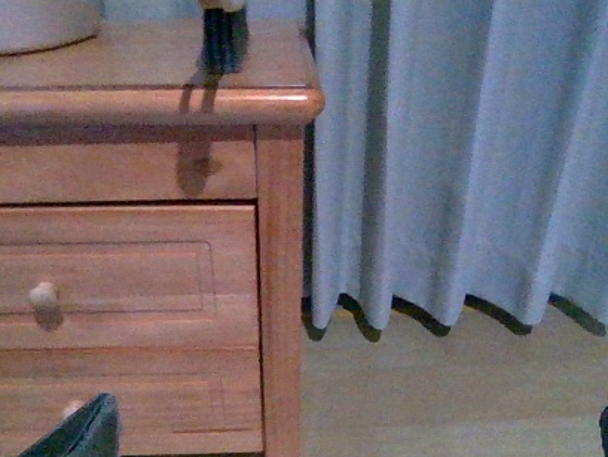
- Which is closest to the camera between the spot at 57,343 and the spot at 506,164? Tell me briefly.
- That's the spot at 57,343.
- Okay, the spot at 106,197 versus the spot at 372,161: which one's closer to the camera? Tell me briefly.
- The nearer one is the spot at 106,197.
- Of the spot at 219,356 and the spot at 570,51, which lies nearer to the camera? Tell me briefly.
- Should be the spot at 219,356.
